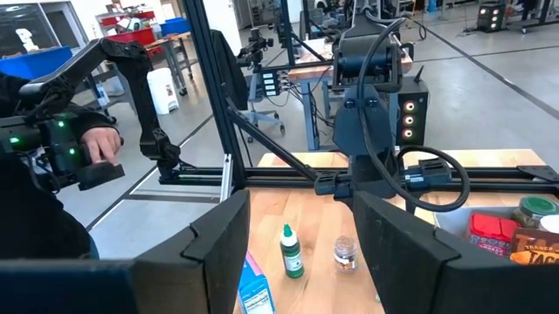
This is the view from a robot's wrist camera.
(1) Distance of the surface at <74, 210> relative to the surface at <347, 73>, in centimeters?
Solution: 281.5 centimeters or so.
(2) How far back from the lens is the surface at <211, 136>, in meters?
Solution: The depth is 3.253 meters.
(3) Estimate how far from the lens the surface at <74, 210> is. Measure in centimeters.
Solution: About 241.3 centimeters from the camera.
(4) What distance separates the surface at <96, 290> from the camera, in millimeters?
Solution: 34 millimeters.
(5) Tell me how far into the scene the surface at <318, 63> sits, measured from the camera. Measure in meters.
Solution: 1.936 meters.
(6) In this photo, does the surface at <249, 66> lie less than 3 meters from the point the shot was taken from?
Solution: yes
